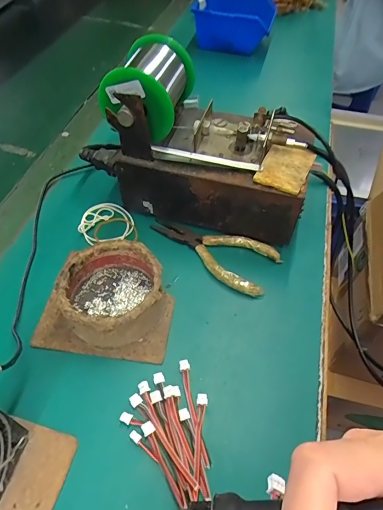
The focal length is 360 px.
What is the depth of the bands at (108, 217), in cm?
38.1
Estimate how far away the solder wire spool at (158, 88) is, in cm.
33.7
